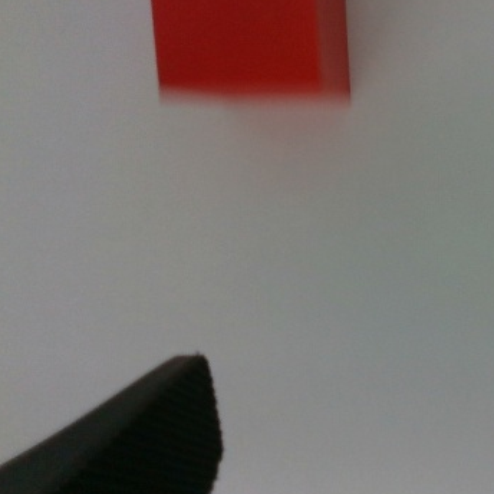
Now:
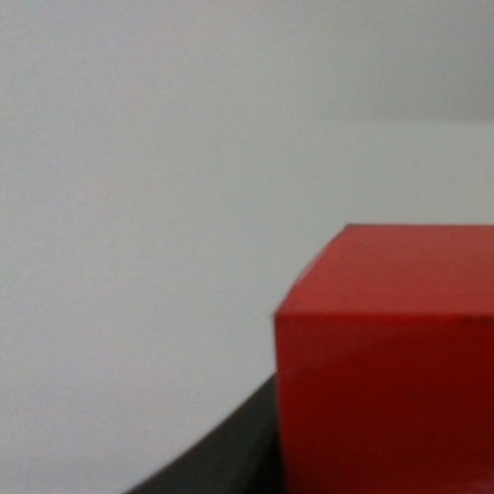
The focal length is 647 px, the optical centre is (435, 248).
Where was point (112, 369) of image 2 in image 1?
out of view
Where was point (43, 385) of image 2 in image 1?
out of view
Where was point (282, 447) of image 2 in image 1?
on the gripper
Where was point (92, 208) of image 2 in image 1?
out of view
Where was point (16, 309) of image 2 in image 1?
out of view
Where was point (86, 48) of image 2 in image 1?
out of view
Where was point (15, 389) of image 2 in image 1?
out of view
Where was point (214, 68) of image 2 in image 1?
out of view
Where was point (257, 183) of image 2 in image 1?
out of view
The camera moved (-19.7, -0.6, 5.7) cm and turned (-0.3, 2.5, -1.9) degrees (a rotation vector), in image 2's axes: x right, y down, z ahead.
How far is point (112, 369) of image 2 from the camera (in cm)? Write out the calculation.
Same point in image 1: out of view, so can't triangulate
Depth by eye ≈ 20.4 cm
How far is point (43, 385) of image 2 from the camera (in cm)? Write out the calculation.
Same point in image 1: out of view, so can't triangulate
Depth by eye ≈ 20.5 cm
